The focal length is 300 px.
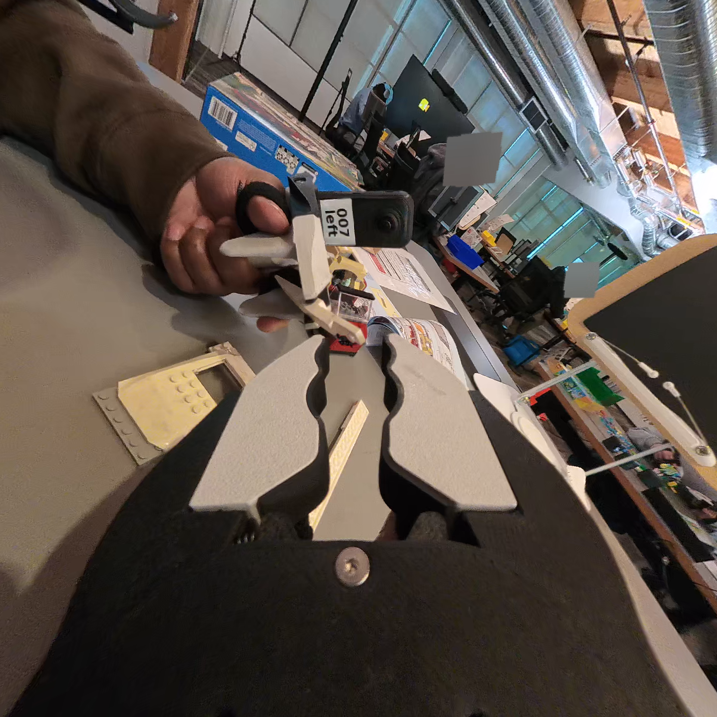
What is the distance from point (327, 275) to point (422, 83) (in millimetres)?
5992

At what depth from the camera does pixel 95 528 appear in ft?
0.44

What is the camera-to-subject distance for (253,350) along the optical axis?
25.4 cm

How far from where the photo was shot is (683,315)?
0.42m

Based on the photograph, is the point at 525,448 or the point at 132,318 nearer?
the point at 525,448

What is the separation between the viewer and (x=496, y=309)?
488.6 centimetres

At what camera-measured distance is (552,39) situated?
12.337 ft

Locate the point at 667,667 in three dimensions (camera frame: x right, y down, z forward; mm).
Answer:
(333, 333, 325)

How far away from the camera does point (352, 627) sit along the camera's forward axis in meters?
0.04

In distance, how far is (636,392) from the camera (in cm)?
41.7

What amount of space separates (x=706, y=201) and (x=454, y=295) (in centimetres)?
488.8

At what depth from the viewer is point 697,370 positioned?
0.39 m

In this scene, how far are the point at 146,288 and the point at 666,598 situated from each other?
224.5cm

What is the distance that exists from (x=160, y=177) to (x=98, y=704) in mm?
278

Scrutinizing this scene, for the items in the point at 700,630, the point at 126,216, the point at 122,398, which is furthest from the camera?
the point at 700,630

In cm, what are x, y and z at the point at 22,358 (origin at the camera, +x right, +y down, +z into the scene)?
(-17.4, 0.0, 15.6)
